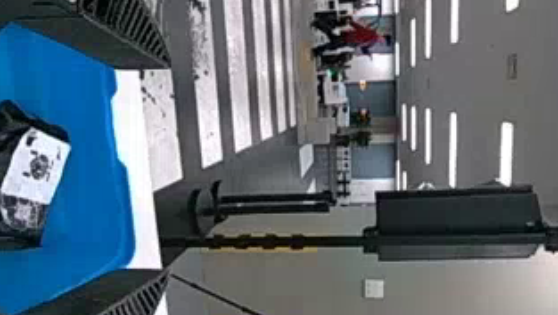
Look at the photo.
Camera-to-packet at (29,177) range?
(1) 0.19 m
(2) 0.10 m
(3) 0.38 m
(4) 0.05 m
(3) 0.38 m
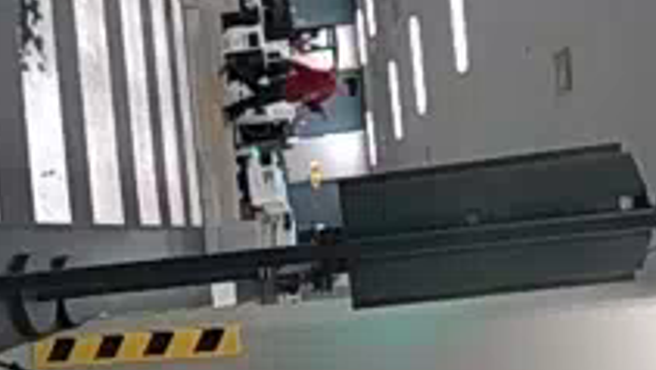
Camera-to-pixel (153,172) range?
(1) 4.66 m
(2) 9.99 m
(1) 4.66 m
